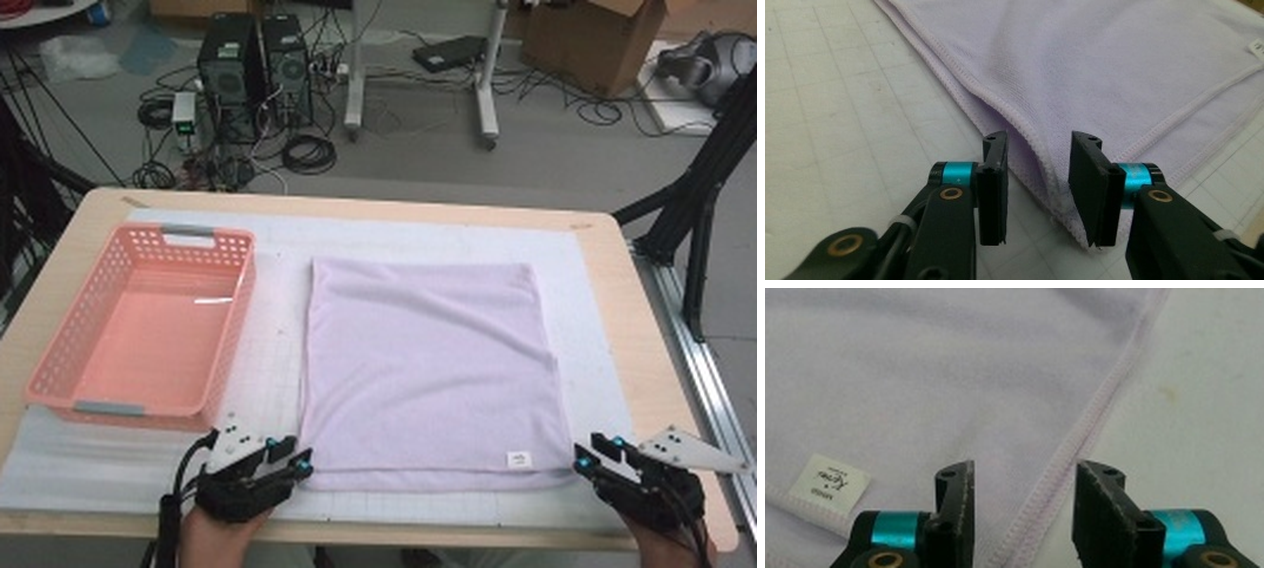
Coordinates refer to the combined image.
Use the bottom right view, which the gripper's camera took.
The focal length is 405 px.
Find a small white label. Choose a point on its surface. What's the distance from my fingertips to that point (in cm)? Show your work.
Where the fingertips would meet: pixel (1014, 503), depth ≈ 11.2 cm
Small white label: pixel (829, 483), depth ≈ 16.4 cm
Forward = object depth − fingertip depth = 16.4 − 11.2 = 5.2 cm
Right of the fingertips ≈ -7.2 cm
Down from the fingertips ≈ -0.5 cm
Distance = √(forward² + right² + down²) = √(5.2² + (-7.2)² + (-0.5)²) = 8.9 cm
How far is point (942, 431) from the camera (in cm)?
17.8
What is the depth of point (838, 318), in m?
0.238
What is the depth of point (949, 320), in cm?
22.9
